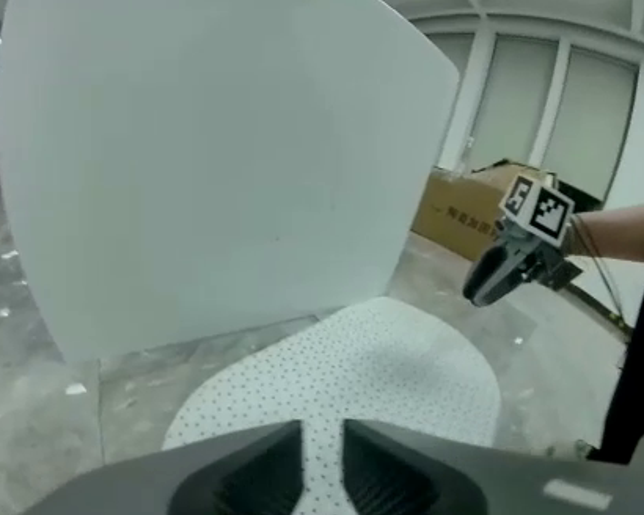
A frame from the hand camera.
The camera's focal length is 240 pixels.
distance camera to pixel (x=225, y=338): 37.4 cm.
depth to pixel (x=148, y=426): 20.3 cm.
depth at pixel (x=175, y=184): 26.0 cm.
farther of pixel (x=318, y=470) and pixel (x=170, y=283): Pixel (x=170, y=283).
